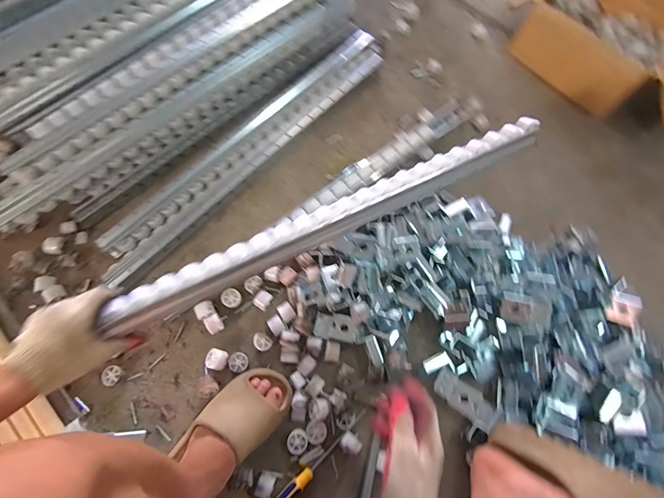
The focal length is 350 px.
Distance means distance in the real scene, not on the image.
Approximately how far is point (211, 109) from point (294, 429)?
2.270 ft

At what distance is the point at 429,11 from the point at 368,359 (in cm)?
97.9

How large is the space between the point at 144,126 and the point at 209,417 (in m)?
0.578

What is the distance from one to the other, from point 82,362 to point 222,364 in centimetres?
23.6

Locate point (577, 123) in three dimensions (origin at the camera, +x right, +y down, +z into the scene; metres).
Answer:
(0.628, -0.320, 0.900)

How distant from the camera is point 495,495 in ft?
1.691

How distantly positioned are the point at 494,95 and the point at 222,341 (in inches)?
33.69

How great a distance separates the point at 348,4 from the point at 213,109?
48.3 cm

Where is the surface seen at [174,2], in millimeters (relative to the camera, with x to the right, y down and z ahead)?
(-341, -532, 760)

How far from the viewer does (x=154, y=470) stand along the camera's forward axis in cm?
37.9

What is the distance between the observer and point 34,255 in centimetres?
72.8

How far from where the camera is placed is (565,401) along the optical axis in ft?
2.010

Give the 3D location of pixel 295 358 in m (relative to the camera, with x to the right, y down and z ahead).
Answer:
(-0.068, 0.206, 0.659)

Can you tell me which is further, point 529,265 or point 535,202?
point 535,202

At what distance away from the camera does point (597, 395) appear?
0.611 meters

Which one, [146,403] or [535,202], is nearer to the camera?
[146,403]

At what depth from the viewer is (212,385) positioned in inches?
24.71

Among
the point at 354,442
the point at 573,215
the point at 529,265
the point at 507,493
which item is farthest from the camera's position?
the point at 573,215

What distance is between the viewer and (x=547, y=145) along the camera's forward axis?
846 mm

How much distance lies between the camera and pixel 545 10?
878 millimetres

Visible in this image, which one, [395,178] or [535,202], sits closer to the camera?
[395,178]

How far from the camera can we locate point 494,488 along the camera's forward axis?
52.2 centimetres

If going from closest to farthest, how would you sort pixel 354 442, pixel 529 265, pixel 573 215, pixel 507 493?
pixel 507 493, pixel 354 442, pixel 529 265, pixel 573 215
